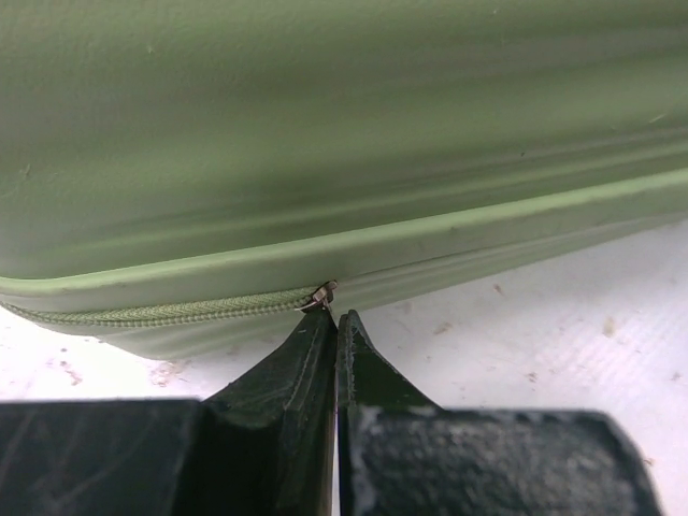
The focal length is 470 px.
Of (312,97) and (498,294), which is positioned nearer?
(312,97)

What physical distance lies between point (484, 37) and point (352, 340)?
0.073 meters

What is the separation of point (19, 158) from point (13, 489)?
0.285 ft

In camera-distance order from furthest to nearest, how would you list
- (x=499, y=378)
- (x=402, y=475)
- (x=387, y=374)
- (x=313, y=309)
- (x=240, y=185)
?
(x=499, y=378), (x=313, y=309), (x=240, y=185), (x=387, y=374), (x=402, y=475)

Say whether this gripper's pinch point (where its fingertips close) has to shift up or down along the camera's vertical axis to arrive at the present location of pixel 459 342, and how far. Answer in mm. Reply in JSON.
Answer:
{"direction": "down", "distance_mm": 28}

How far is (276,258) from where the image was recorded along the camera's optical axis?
0.133 meters

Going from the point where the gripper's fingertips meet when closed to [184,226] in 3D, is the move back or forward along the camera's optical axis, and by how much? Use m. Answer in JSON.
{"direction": "back", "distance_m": 0.029}

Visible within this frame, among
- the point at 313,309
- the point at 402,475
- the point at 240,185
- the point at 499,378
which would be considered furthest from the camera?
the point at 499,378

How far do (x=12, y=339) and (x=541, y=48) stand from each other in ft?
0.905

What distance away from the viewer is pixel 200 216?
0.119 metres

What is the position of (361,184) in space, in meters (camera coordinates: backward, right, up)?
(-0.124, 0.005, 0.020)

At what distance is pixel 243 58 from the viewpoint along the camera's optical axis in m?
0.089

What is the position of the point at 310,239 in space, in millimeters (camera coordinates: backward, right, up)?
(-136, -10, 5)

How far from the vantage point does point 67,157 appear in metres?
0.098

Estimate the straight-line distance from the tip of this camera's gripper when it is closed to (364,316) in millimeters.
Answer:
110

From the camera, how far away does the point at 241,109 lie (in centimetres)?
9.7

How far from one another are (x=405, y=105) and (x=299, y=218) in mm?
42

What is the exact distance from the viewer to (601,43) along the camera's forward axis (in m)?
0.104

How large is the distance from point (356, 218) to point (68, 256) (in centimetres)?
7.7

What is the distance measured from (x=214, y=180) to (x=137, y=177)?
0.017 m

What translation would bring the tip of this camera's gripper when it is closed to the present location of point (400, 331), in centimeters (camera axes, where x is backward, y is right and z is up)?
(-10.7, 3.4, -2.2)

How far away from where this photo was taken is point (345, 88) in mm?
99

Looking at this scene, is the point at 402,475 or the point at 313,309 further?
the point at 313,309

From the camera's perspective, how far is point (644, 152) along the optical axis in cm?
14.7

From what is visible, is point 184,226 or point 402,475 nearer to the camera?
point 402,475

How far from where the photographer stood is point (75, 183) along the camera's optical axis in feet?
0.338

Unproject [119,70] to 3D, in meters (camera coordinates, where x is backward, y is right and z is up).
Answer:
(-0.086, -0.041, 0.035)
